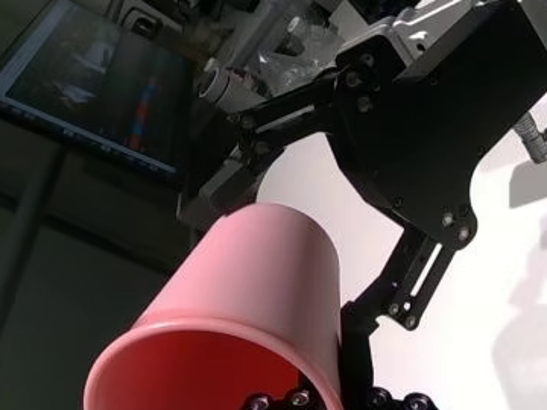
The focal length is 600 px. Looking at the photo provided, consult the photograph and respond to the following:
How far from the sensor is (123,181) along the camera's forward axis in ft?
5.169

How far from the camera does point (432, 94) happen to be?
229mm

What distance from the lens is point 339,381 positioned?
0.154m

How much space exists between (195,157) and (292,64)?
37.8 cm

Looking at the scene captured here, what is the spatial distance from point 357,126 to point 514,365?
23.4cm

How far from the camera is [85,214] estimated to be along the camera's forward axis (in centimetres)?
146.3

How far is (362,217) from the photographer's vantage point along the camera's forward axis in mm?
594

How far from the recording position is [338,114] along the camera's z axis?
0.220m

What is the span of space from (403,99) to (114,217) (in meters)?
1.377

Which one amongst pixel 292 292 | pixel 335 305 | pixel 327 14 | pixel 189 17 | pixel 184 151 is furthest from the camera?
pixel 189 17

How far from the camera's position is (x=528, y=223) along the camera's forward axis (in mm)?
411

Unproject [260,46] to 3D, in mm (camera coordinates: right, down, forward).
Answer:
(-31, -404, 1503)

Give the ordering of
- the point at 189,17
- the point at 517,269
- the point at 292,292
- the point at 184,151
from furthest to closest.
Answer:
the point at 189,17 → the point at 184,151 → the point at 517,269 → the point at 292,292

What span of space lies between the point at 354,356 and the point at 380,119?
95 mm

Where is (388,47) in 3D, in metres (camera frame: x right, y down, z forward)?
(0.065, -0.089, 0.330)

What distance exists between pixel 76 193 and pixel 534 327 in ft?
4.307

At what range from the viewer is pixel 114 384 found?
16.1cm

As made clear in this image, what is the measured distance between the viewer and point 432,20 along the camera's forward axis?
316mm

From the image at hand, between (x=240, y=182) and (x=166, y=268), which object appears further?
(x=166, y=268)

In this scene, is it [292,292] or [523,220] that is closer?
[292,292]

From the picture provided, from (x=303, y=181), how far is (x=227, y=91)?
1.531 feet

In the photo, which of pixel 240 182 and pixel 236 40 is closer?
pixel 240 182

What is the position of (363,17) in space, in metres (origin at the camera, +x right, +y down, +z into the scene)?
(0.201, -0.414, 1.289)
